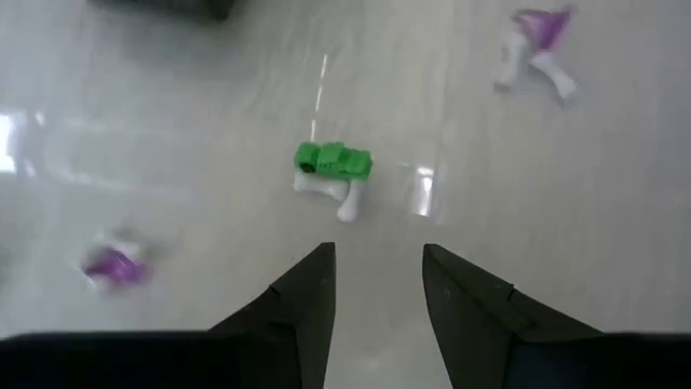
Input: What is the remaining forward travel for the fingers to reach the purple-and-white trinket at (543, 27)? Answer in a sentence.
Output: Along where the gripper points, the separation between its tips and the purple-and-white trinket at (543, 27) is 0.084 m.
Input: Camera view: the purple-and-white trinket at (543, 27) left or right of the gripper? Answer in a sentence.
Output: With the gripper as reference, the purple-and-white trinket at (543, 27) sits to the right.
Input: In camera terms, does the TCP go up or down to point at the purple-and-white trinket at (543, 27)? Answer in a sentence.
Output: In the wrist camera frame, the gripper points at the purple-and-white trinket at (543, 27) by going up.
